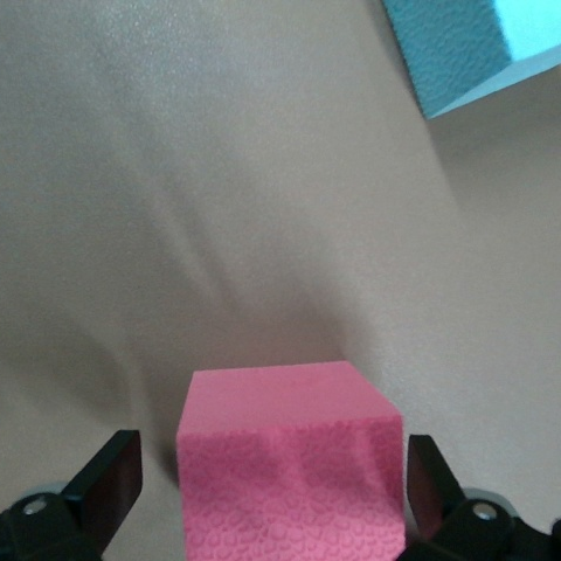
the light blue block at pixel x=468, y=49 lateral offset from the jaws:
right by 6 cm
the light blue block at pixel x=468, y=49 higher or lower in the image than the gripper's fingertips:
higher
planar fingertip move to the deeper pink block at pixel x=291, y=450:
right by 1 cm, up by 2 cm
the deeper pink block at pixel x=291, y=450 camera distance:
12 cm
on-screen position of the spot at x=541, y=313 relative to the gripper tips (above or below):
above
